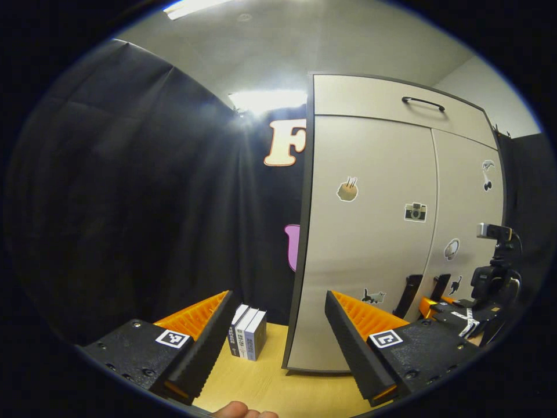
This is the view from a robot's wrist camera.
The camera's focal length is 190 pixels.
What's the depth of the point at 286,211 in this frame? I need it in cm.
86.3 cm
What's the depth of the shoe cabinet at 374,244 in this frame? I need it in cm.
29.0 cm
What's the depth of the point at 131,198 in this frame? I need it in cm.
46.7 cm
